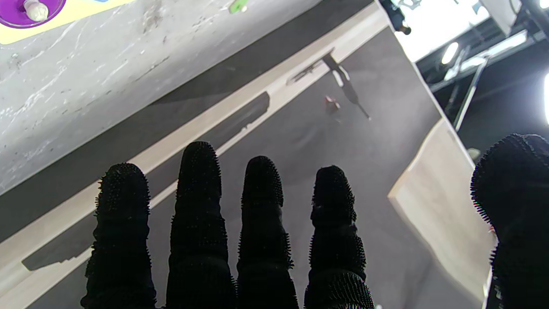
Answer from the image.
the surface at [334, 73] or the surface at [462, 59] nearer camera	The surface at [334, 73].
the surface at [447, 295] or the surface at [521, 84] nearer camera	The surface at [447, 295].
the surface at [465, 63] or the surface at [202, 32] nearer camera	The surface at [202, 32].
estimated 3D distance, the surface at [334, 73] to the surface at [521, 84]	4.146 m.
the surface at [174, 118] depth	0.588 m.
